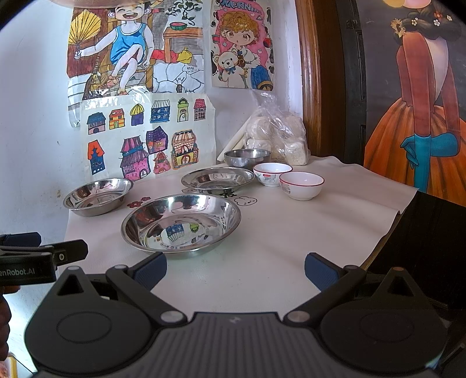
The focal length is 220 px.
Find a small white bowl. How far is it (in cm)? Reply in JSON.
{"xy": [300, 185], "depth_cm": 36.8}
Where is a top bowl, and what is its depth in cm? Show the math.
Pixel: (233, 160)
Opposite edges: (224, 159), (269, 159)
Size in the image = 269 − 224 = 45 px
Real size ≈ 11.4 cm
Distance from the camera = focal length × real size ÷ size in the image = 220 × 11.4 ÷ 45 = 55.7 cm
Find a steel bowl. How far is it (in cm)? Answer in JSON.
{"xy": [94, 198], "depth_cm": 40.8}
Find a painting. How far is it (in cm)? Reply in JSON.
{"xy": [241, 49], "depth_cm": 57.3}
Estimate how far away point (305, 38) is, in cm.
58.9
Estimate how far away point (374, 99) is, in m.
0.667
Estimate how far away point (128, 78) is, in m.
0.421
